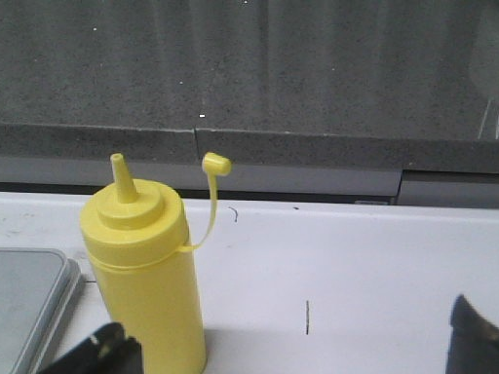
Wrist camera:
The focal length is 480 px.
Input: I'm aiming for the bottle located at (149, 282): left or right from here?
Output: Pretty sure it's left.
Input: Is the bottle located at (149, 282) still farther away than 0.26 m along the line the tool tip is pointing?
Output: No
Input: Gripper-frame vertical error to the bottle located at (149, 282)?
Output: Shift 0.064 m down.
